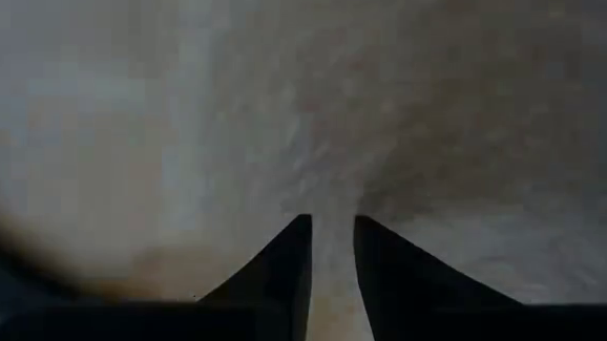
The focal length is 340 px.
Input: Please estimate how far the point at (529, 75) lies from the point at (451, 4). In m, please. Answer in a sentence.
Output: As the crow flies, the point at (529, 75) to the point at (451, 4) is 0.024m.
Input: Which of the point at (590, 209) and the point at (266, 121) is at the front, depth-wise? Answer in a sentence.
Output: Weighing the point at (590, 209) against the point at (266, 121) for camera distance, the nearer is the point at (590, 209).
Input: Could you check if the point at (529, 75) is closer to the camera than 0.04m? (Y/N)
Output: N
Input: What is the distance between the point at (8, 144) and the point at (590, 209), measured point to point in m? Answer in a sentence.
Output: The point at (8, 144) and the point at (590, 209) are 0.242m apart.
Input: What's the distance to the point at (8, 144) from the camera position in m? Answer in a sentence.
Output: The point at (8, 144) appears at a camera distance of 0.173m.
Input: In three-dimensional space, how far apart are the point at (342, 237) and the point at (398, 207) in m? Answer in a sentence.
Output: From the point at (342, 237) to the point at (398, 207) it is 0.022m.
